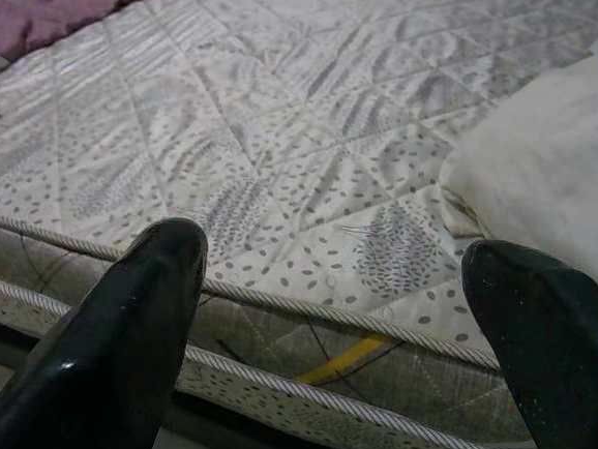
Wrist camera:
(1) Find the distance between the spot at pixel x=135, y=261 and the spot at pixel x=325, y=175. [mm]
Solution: approximately 341 mm
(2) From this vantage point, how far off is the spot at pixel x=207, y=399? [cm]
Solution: approximately 44.6 cm
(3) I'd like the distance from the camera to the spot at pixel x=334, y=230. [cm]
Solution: approximately 35.8 cm
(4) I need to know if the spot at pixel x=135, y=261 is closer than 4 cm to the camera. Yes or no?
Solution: no
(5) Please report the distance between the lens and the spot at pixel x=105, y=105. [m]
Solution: approximately 0.567 m
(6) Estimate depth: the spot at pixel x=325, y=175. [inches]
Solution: approximately 16.1 in
